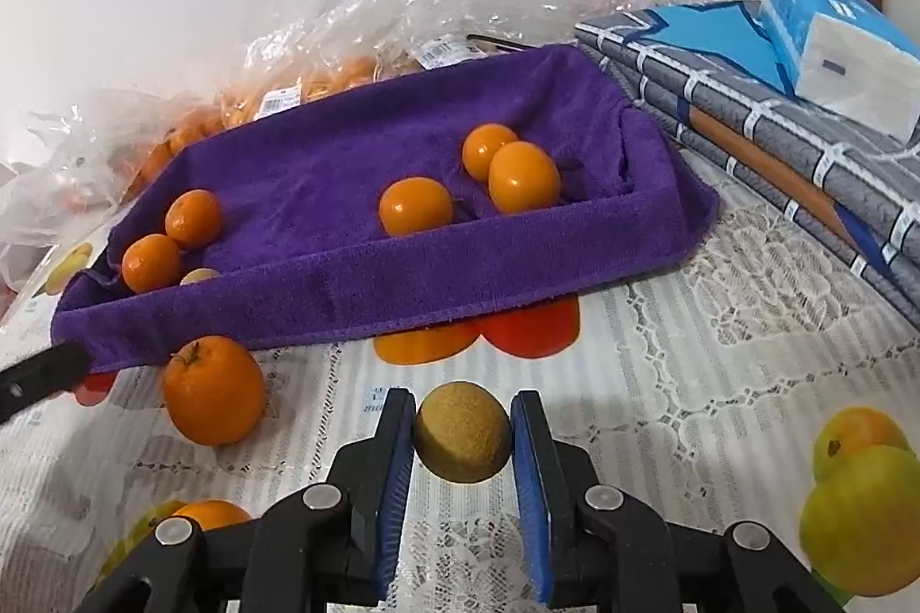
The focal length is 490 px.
The brownish-yellow round fruit at <460, 426>, as compared with the purple towel at <305, 258>, is found further to the right in the image.
toward the brownish-yellow round fruit at <460, 426>, the camera-relative depth direction for the purple towel at <305, 258>: closer
Toward the brownish-yellow round fruit at <460, 426>, the purple towel at <305, 258> must move in the image in this vertical direction: down.
